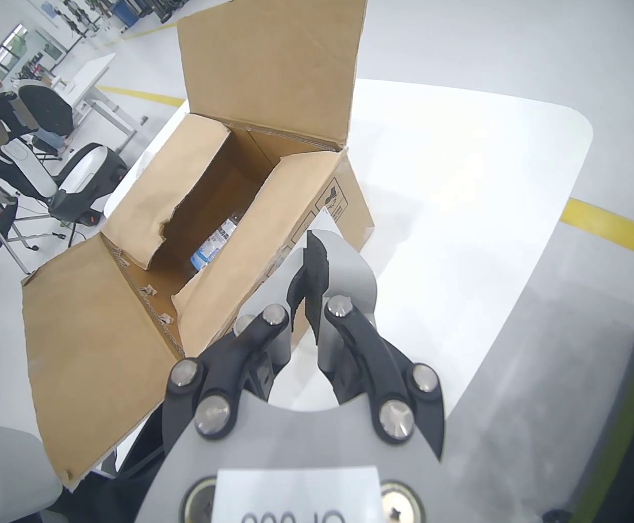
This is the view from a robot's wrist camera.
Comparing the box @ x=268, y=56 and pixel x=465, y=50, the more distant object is pixel x=465, y=50.
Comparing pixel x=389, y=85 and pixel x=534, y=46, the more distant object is pixel x=534, y=46.
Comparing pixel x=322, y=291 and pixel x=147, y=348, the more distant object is pixel x=147, y=348.
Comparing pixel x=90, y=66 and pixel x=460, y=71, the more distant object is pixel x=90, y=66.
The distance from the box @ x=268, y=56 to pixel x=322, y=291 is 11.0 in.
